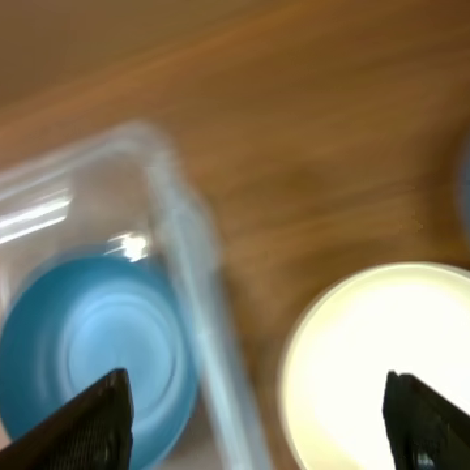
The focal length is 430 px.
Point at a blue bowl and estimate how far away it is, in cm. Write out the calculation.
Location: (94, 321)
Edge pixels: (3, 330), (196, 380)
Size in the image = √((196 - 3)² + (380 - 330)²) = 199 px
Physical size ≈ 18.4 cm
Depth = focal length · physical size / size in the image = 430 · 18.4 / 199 = 39.8 cm
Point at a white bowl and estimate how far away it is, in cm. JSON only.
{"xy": [417, 319], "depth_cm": 36.1}
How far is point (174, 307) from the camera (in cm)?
38.8
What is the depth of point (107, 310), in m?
0.397
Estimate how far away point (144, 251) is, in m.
0.420
